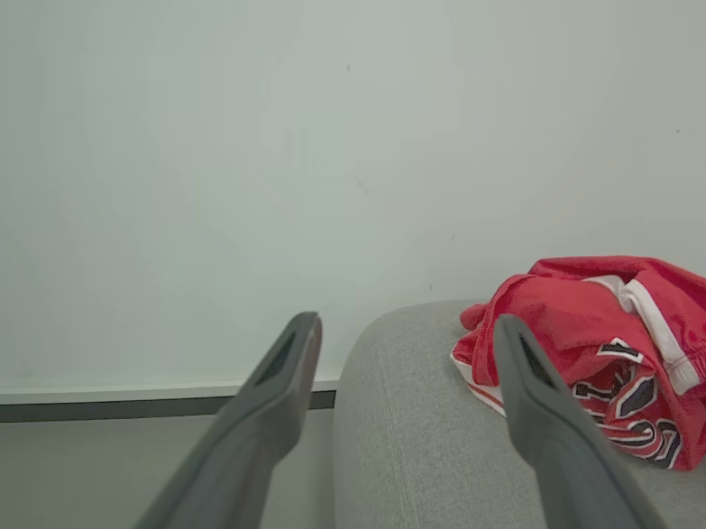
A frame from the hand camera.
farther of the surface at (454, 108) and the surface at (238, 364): the surface at (238, 364)
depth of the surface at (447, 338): 43 cm
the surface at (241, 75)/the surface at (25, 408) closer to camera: the surface at (241, 75)
